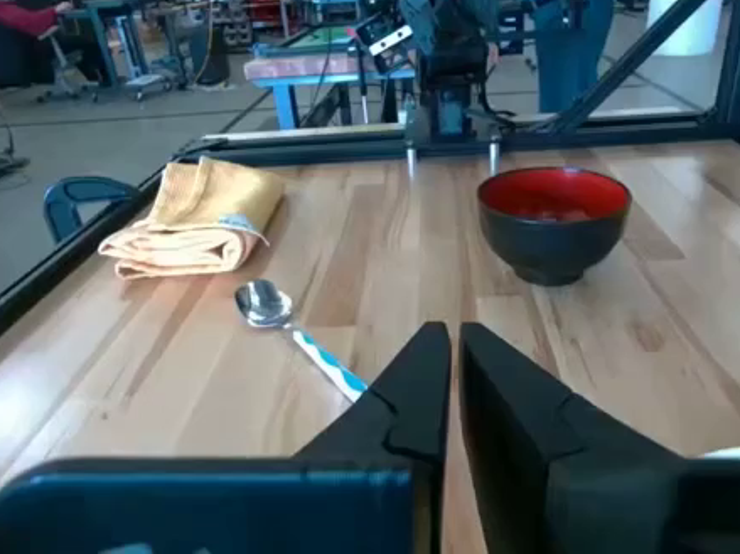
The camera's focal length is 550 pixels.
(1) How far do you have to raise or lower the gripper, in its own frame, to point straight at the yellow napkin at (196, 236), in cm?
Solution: Down 8.6 centimetres
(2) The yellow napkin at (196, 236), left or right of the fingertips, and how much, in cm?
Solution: Left 19.4 centimetres
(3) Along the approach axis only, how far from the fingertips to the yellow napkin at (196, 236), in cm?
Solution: About 34.1 centimetres
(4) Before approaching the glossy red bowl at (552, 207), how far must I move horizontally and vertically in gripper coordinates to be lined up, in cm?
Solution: Right 10.7 centimetres; down 6.5 centimetres
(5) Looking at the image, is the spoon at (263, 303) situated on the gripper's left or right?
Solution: Left
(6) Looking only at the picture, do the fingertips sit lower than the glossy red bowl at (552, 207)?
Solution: Yes
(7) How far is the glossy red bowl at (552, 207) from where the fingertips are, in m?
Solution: About 0.375 metres
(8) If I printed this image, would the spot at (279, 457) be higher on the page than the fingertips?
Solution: No
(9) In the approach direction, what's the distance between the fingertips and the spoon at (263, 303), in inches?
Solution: About 11.0 inches
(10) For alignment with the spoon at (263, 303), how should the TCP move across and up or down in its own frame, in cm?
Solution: Left 12.3 centimetres; down 12.0 centimetres
